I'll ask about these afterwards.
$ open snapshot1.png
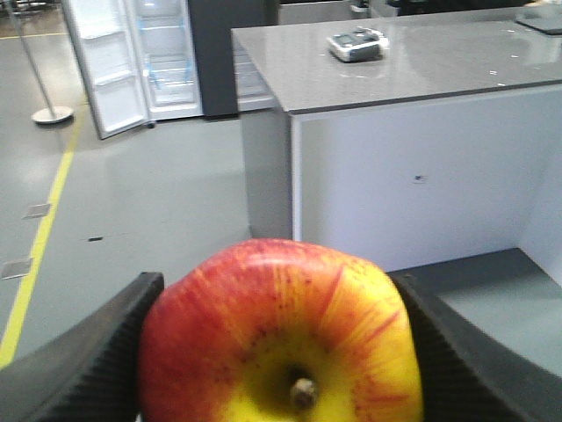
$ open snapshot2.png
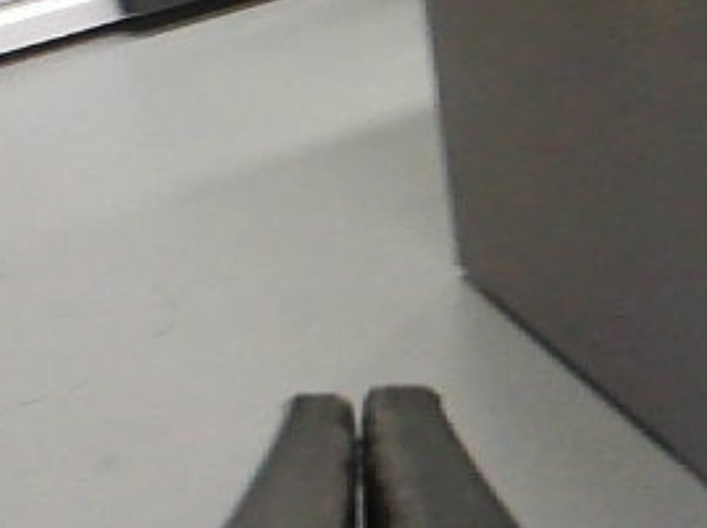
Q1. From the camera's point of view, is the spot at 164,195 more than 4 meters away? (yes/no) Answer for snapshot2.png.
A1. No.

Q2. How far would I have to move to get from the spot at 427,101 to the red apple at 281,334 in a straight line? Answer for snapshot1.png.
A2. 1.06 meters.

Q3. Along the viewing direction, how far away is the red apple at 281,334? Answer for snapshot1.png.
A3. 0.10 meters.

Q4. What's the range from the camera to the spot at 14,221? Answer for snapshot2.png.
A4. 2.13 meters.

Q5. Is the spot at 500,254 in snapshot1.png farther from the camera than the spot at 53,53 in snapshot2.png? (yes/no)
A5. No.

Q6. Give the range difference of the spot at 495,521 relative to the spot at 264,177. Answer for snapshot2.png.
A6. -2.05 meters.

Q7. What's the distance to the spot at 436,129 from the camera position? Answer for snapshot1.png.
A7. 1.34 meters.

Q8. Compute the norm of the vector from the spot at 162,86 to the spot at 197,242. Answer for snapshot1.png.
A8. 1.51 meters.

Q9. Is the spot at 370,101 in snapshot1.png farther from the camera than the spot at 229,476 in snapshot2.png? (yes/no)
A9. No.

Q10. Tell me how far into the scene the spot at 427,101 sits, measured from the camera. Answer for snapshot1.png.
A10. 1.06 meters.

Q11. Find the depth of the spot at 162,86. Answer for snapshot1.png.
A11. 3.09 meters.

